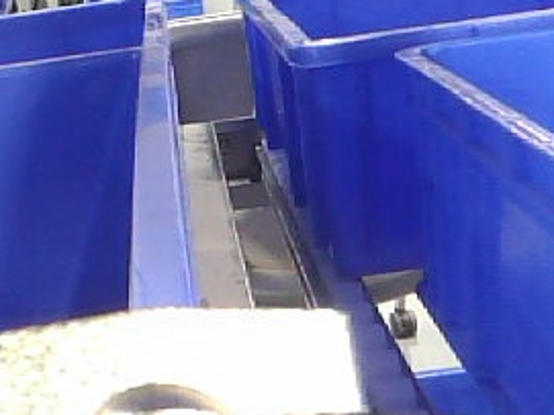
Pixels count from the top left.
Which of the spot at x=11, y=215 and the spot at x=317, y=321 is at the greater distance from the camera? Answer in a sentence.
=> Between the spot at x=317, y=321 and the spot at x=11, y=215, the one that lies farther from the camera is the spot at x=11, y=215.
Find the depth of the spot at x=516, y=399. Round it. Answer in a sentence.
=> From the lens, the spot at x=516, y=399 is about 50 centimetres away.
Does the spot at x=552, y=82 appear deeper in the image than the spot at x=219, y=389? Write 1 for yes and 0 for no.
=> 1
